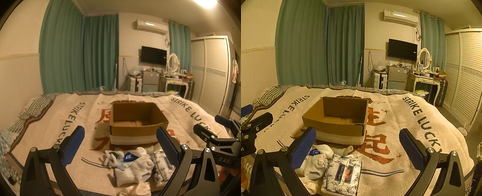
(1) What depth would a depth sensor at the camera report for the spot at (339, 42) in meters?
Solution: Roughly 2.140 metres
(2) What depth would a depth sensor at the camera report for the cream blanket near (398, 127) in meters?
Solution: Roughly 0.401 metres
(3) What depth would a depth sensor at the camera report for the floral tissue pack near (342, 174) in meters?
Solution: Roughly 0.180 metres
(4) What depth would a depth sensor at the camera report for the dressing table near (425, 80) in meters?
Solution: Roughly 1.817 metres
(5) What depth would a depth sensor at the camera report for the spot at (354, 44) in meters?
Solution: Roughly 2.143 metres
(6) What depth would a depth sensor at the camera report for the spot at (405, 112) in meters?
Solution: Roughly 0.449 metres
